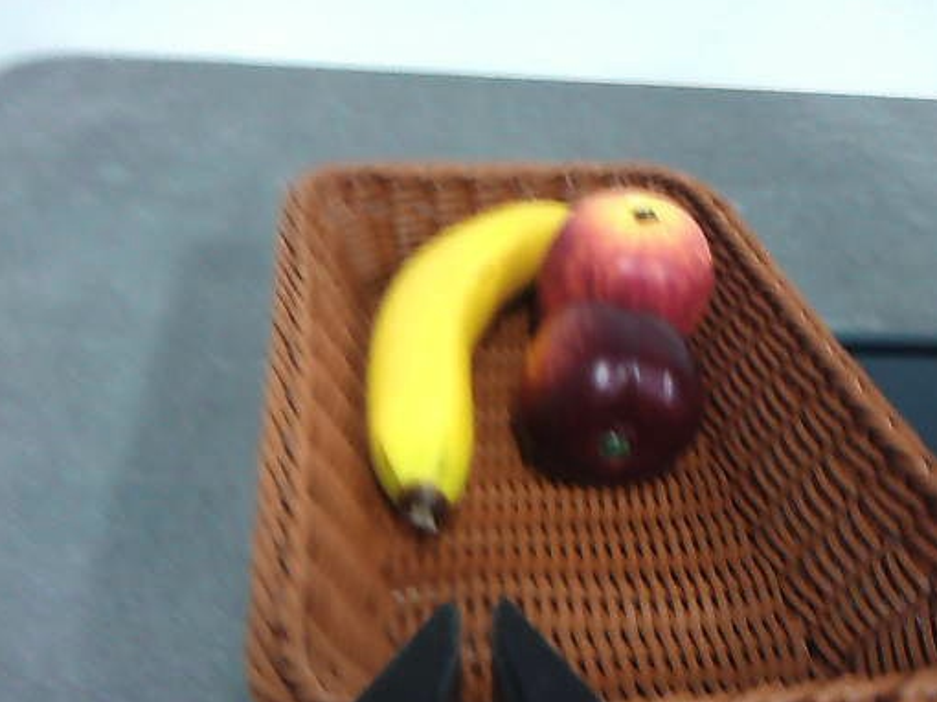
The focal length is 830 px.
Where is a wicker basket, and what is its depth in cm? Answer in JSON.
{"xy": [757, 539], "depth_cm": 28.6}
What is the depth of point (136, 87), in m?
0.593
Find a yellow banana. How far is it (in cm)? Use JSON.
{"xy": [428, 353], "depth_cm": 28.5}
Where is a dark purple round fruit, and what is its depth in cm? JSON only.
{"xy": [609, 392], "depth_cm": 27.1}
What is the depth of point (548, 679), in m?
0.096
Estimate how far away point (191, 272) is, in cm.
41.1
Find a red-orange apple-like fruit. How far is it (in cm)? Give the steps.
Location: (629, 260)
Endpoints: (552, 246), (712, 269)
Size in the image = √((712 - 552)² + (269 - 246)²) = 162 px
Physical size ≈ 6.2 cm
Depth = focal length · physical size / size in the image = 830 · 6.2 / 162 = 31.8 cm
